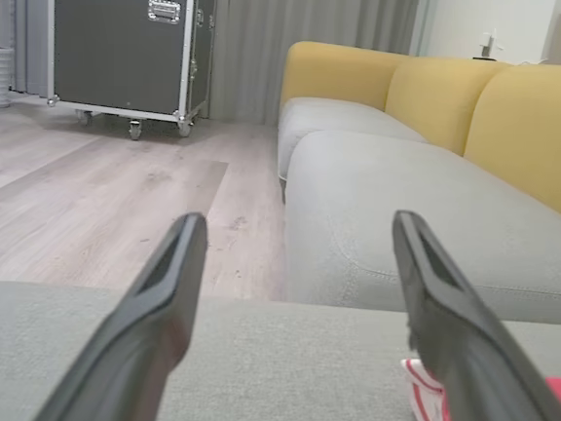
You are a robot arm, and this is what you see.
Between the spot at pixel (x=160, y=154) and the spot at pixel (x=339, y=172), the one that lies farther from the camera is the spot at pixel (x=160, y=154).
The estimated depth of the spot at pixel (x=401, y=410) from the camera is 31.2 centimeters.
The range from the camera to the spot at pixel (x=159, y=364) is 7.8 centimeters.
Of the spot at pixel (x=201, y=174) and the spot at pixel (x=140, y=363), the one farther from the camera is the spot at pixel (x=201, y=174).
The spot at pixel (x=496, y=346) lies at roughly 6.7 centimeters from the camera.
